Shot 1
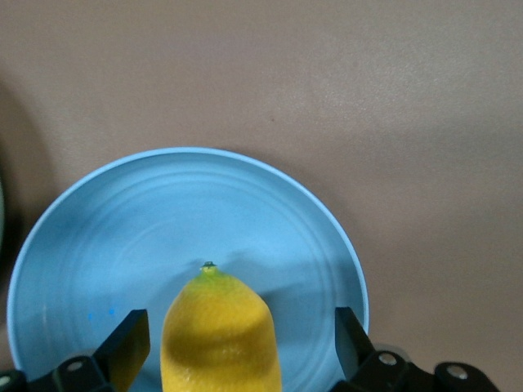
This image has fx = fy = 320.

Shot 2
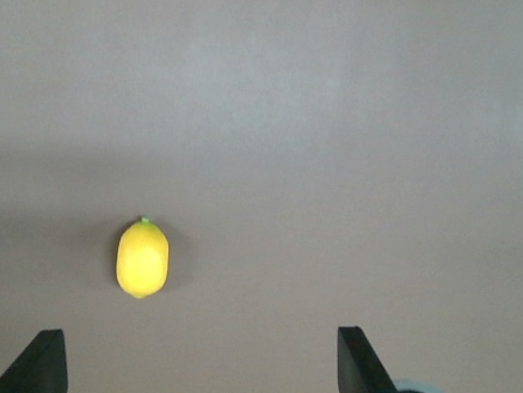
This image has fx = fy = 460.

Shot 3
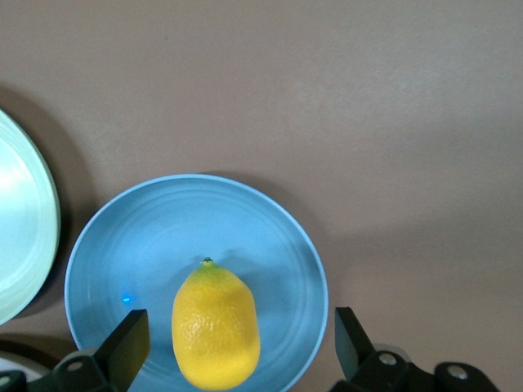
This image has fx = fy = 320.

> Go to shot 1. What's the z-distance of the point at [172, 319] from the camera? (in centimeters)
approximately 15.5 centimetres
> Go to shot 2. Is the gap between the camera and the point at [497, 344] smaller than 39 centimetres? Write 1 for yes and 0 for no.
0
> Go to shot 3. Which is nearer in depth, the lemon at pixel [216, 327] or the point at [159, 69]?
the lemon at pixel [216, 327]
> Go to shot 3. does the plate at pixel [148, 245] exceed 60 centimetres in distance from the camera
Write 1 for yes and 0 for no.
0
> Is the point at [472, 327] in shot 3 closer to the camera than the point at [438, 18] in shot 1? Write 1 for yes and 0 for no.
0
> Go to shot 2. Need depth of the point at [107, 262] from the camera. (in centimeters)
approximately 56.4 centimetres
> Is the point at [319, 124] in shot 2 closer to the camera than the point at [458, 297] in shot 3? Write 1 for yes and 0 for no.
0
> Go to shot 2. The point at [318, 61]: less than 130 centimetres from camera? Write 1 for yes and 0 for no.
1
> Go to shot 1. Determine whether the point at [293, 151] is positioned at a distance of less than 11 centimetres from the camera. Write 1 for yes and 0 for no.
0
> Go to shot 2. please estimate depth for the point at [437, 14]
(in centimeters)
approximately 60.2 centimetres
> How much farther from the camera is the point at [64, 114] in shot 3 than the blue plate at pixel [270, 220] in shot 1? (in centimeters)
5.9 centimetres
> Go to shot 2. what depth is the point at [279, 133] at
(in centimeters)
approximately 58.3 centimetres
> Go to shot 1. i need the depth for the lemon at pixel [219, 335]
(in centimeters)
approximately 14.4 centimetres
